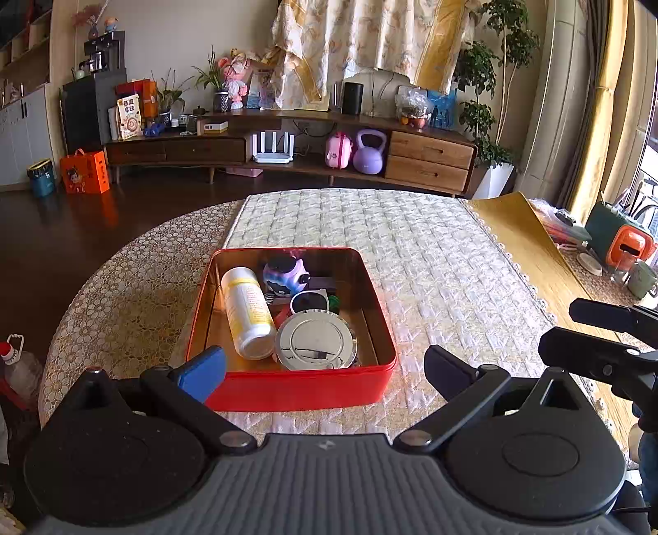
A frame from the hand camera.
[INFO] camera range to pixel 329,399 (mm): 264
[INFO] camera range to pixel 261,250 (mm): 371
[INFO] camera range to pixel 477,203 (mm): 728
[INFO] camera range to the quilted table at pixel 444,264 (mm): 491
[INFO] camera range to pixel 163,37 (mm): 1494
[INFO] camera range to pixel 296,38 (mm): 1412
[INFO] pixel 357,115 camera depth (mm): 1758
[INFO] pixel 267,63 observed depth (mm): 1577
